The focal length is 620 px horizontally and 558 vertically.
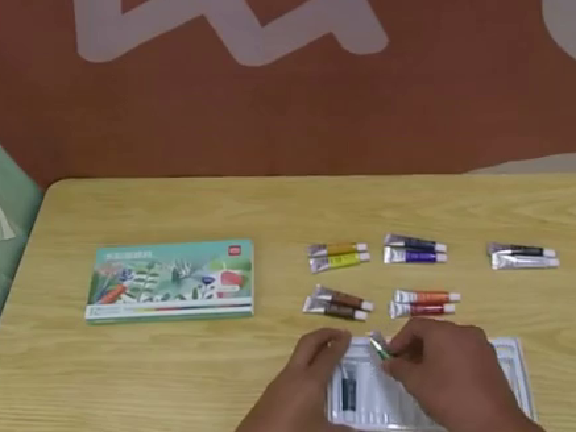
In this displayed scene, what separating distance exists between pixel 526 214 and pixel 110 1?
19.62 inches

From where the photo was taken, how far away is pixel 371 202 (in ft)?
2.394

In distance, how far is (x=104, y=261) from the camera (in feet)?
2.300

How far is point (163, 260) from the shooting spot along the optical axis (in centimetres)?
69.9

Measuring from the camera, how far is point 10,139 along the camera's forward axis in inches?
28.30

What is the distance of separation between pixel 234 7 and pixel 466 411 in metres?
0.405

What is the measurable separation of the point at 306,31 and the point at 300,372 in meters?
0.339

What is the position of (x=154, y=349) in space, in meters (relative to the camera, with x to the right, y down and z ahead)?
(-0.141, 0.156, 0.657)

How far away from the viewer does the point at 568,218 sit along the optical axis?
2.276 ft

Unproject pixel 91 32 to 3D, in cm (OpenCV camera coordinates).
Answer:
(-18.6, -19.3, 57.2)

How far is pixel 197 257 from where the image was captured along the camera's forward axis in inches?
27.58

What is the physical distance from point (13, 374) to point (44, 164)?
27.8cm

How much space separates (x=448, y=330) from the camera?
51.2cm

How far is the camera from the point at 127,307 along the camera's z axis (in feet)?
2.191

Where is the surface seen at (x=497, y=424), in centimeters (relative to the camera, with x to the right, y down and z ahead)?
(14.8, 16.3, 45.8)

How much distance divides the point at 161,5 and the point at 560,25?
0.347 m

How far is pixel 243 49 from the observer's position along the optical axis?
575 mm
